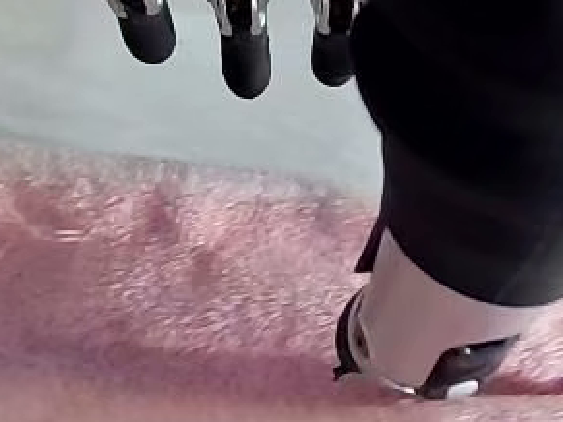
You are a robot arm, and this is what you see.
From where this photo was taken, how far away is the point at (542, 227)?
0.074 m
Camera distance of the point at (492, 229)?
0.077 m
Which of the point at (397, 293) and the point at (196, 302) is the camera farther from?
the point at (196, 302)
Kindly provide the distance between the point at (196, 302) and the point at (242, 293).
0.014 m
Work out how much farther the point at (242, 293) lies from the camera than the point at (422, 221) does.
0.093 m
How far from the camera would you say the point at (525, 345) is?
0.186 m
